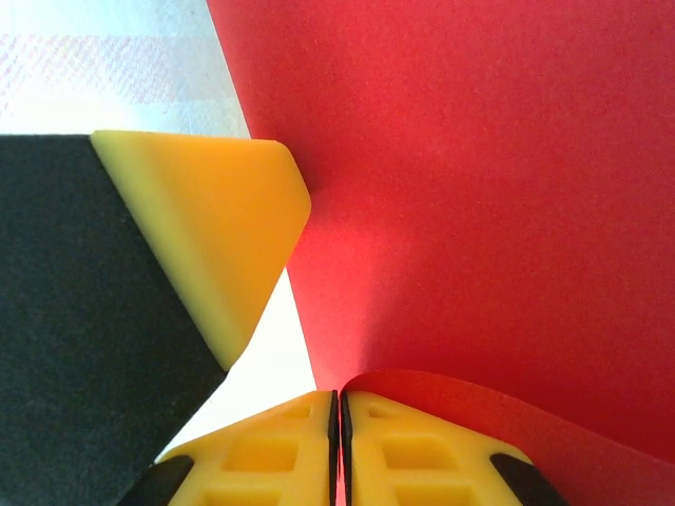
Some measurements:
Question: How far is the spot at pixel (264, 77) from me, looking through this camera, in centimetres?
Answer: 8.8 centimetres

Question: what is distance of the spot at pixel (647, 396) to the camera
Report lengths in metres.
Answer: 0.053 metres

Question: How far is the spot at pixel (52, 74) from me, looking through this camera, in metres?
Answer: 0.193 metres

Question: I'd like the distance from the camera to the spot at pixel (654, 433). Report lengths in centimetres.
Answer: 5.4 centimetres

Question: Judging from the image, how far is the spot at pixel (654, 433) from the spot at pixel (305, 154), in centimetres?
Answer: 7.3 centimetres

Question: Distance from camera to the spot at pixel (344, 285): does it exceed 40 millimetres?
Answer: Yep

